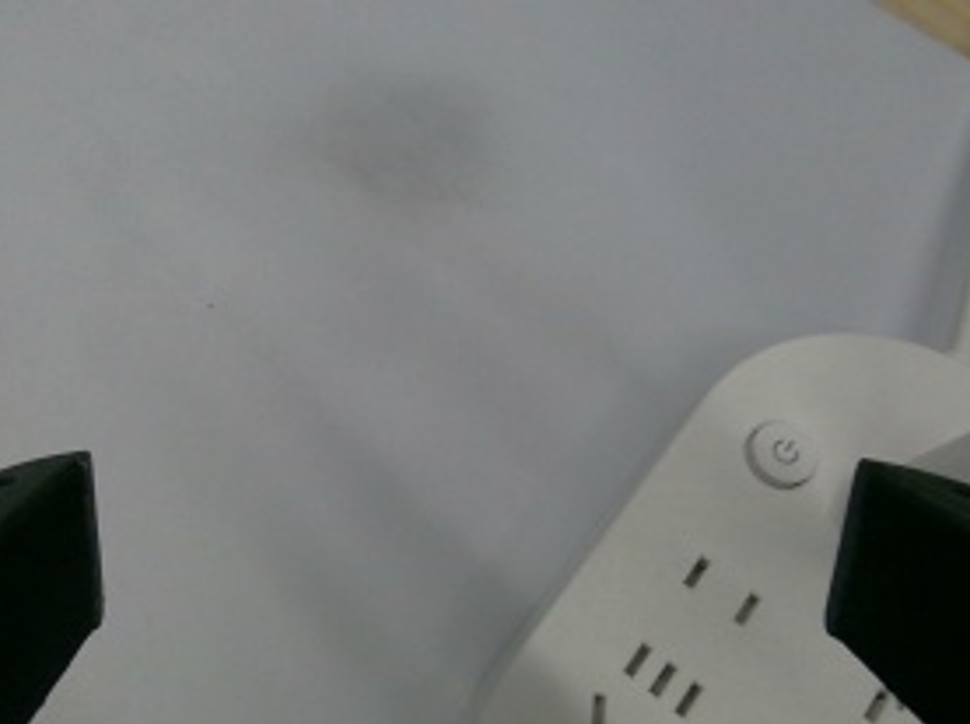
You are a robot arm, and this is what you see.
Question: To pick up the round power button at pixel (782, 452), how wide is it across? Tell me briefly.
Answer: Close to 1.6 centimetres.

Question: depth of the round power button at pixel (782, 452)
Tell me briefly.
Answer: Looks like 17.8 centimetres.

